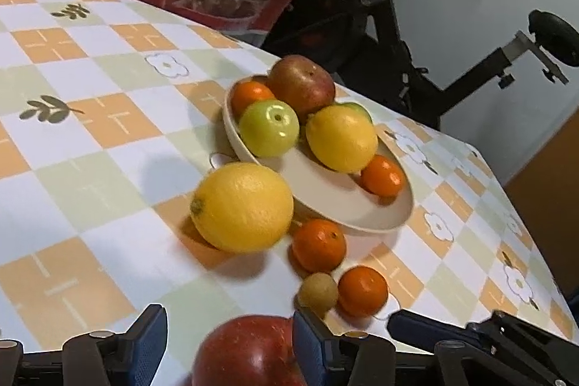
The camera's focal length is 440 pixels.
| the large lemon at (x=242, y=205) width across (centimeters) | 6.2 |
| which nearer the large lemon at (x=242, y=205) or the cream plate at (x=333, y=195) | large lemon |
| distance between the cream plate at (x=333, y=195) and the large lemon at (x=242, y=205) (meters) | 0.152 |
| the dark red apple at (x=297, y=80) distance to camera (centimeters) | 37.8 |
